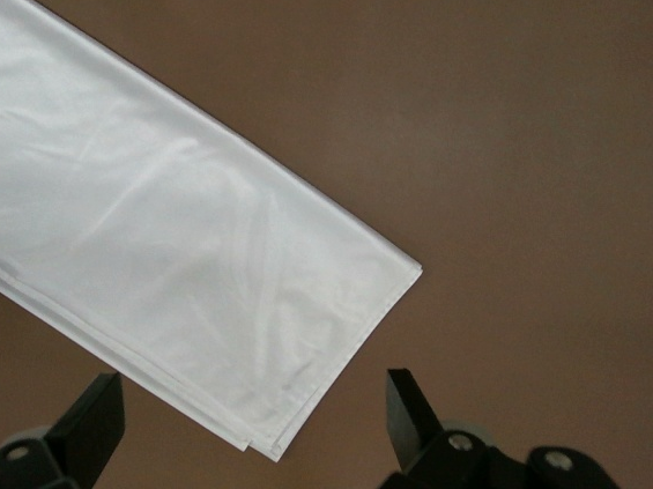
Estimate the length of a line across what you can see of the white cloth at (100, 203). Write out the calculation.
Actual size ≈ 35.6 cm
Edge pixels: (29, 310), (173, 94)
Apparent size = √((173 − 29)² + (310 − 94)²) = 260 px
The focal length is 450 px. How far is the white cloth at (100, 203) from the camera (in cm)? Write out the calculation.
Depth = focal length × actual size ÷ apparent size = 450 × 35.6 ÷ 260 = 61.6 cm
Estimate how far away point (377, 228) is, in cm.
58.2
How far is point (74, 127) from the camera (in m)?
0.586
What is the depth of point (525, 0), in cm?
54.7
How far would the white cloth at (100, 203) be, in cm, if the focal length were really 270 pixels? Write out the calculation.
Depth = focal length × actual size ÷ apparent size = 270 × 35.6 ÷ 260 = 37.0 cm
